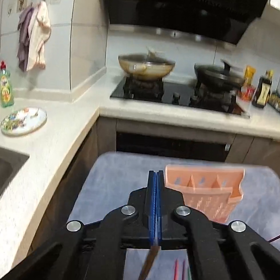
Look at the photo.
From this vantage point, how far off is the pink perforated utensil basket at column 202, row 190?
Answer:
Estimated at 312 millimeters.
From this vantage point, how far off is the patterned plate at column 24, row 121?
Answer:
Estimated at 580 millimeters.
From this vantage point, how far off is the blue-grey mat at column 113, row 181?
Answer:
Estimated at 508 millimeters.
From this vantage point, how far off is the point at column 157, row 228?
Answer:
Estimated at 73 millimeters.
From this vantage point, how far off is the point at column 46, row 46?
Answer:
Estimated at 624 millimeters.
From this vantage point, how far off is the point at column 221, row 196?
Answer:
Estimated at 322 millimeters.
